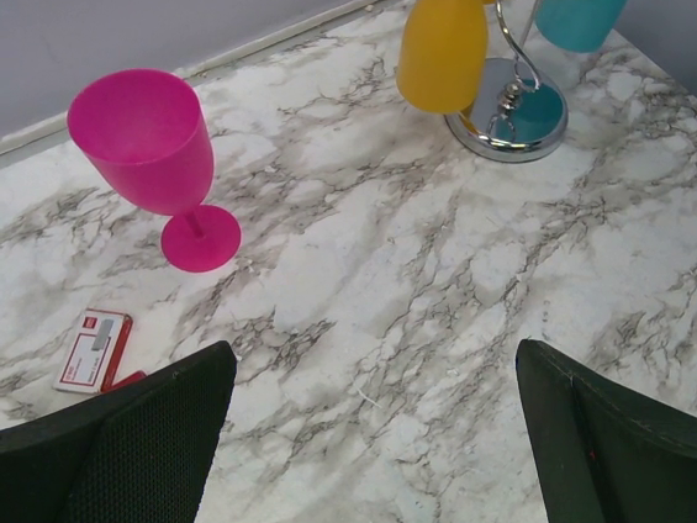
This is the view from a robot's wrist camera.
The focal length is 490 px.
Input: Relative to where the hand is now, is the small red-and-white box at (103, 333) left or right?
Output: left
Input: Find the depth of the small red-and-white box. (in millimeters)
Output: 405
